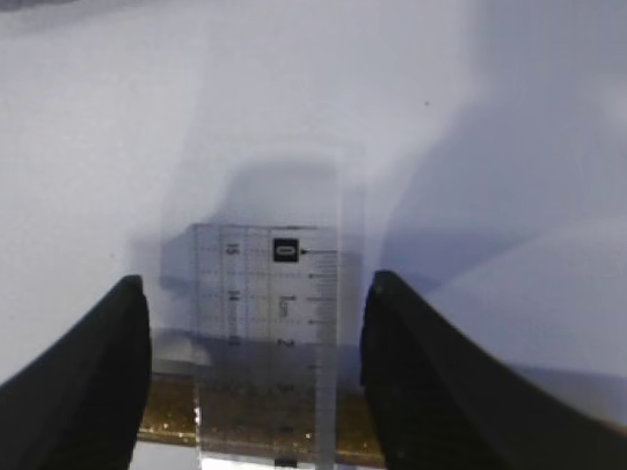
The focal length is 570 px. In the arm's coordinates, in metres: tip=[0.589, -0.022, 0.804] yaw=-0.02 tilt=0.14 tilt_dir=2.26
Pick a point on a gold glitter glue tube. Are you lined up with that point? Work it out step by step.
Gold glitter glue tube: at (170, 410)
Spot straight below the gripper: (252, 289)
Error right in the image ≈ -0.017 m
Error up in the image ≈ -0.028 m
Image right, in the arm's axes = (cos(yaw), sin(yaw)) = (cos(-0.02), sin(-0.02)) = (1.000, -0.020)
Image up, in the arm's axes = (-sin(yaw), cos(yaw)) = (0.020, 1.000)
Move = error right · image right + error up · image up = -0.017 · (1.000, -0.020) + (-0.028) · (0.020, 1.000) = (-0.018, -0.028) m
New position = tip + move = (0.589, -0.022) + (-0.018, -0.028) = (0.571, -0.050) m
Length of the move = √((-0.018)² + (-0.028)²) = 0.033 m
Lined up (within 0.02 m)? 0.033 ≥ 0.02, so no
